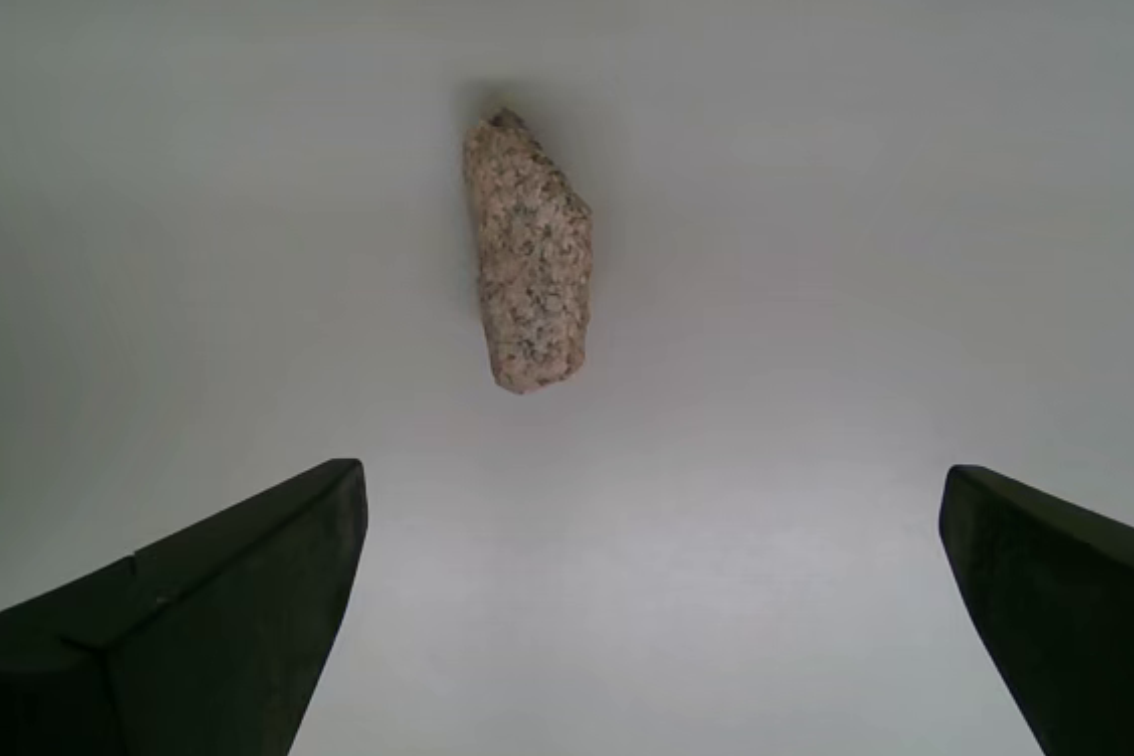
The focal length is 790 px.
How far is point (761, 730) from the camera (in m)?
0.269
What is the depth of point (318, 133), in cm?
20.9
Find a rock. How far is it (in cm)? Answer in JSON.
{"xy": [531, 220], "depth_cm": 18.7}
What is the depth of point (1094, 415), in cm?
24.4
